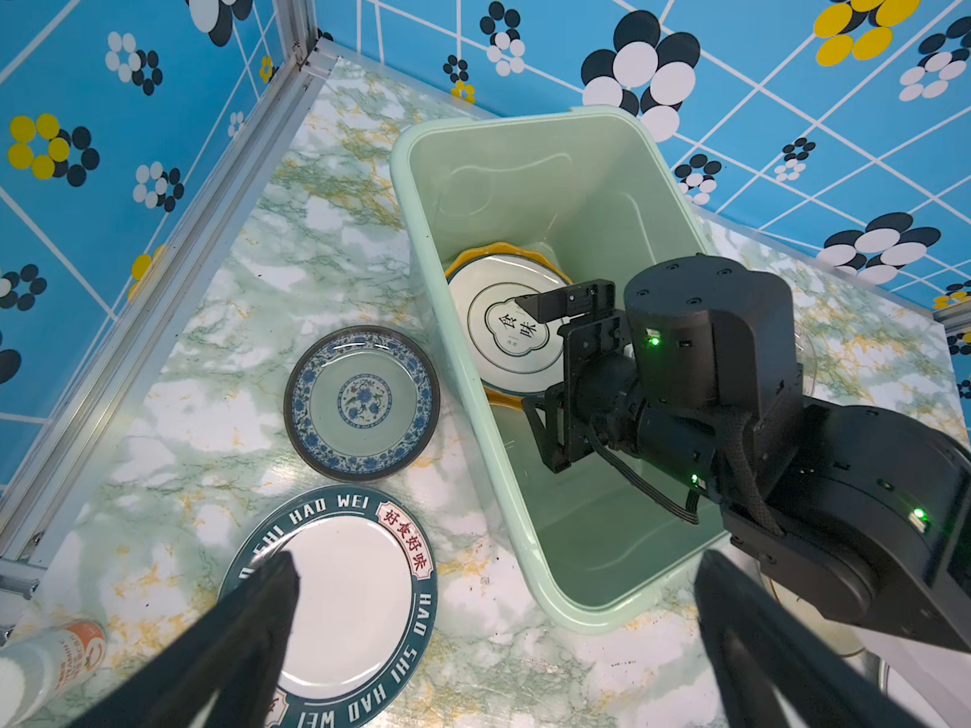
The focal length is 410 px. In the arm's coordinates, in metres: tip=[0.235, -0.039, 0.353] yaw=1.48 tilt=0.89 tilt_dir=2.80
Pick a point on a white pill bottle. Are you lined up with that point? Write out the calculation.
White pill bottle: at (2, 688)
Spot straight below the gripper: (385, 530)
Offset right in the image: about -0.221 m
Offset up in the image: about -0.077 m
Image right, in the arm's axes = (cos(yaw), sin(yaw)) = (cos(1.48), sin(1.48)) = (0.091, 0.996)
Image up, in the arm's axes = (-sin(yaw), cos(yaw)) = (-0.996, 0.091)
Move = offset right * image right + offset up * image up = -0.221 * (0.091, 0.996) + (-0.077) * (-0.996, 0.091) = (0.057, -0.227) m
Goal = tip + move = (0.235, -0.039) + (0.057, -0.227) = (0.292, -0.266) m
Distance to move = sqrt(0.057^2 + (-0.227)^2) = 0.234 m
Lined up (within 0.02 m)? 0.234 >= 0.02, so no
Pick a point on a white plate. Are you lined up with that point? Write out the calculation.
White plate: at (515, 347)
Spot straight below the gripper: (385, 530)
Offset right in the image: about 0.132 m
Offset up in the image: about 0.186 m
Image right, in the arm's axes = (cos(yaw), sin(yaw)) = (cos(1.48), sin(1.48)) = (0.091, 0.996)
Image up, in the arm's axes = (-sin(yaw), cos(yaw)) = (-0.996, 0.091)
Move = offset right * image right + offset up * image up = 0.132 * (0.091, 0.996) + 0.186 * (-0.996, 0.091) = (-0.173, 0.148) m
Goal = tip + move = (0.235, -0.039) + (-0.173, 0.148) = (0.062, 0.109) m
Distance to move = sqrt((-0.173)^2 + 0.148^2) = 0.228 m
Lined up (within 0.02 m)? 0.228 >= 0.02, so no
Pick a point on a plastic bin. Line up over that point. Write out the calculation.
Plastic bin: at (560, 185)
Spot straight below the gripper: (385, 530)
Offset right in the image: about 0.151 m
Offset up in the image: about 0.330 m
Image right, in the arm's axes = (cos(yaw), sin(yaw)) = (cos(1.48), sin(1.48)) = (0.091, 0.996)
Image up, in the arm's axes = (-sin(yaw), cos(yaw)) = (-0.996, 0.091)
Move = offset right * image right + offset up * image up = 0.151 * (0.091, 0.996) + 0.330 * (-0.996, 0.091) = (-0.315, 0.180) m
Goal = tip + move = (0.235, -0.039) + (-0.315, 0.180) = (-0.080, 0.141) m
Distance to move = sqrt((-0.315)^2 + 0.180^2) = 0.363 m
Lined up before the move (within 0.02 m)? 0.363 >= 0.02, so no
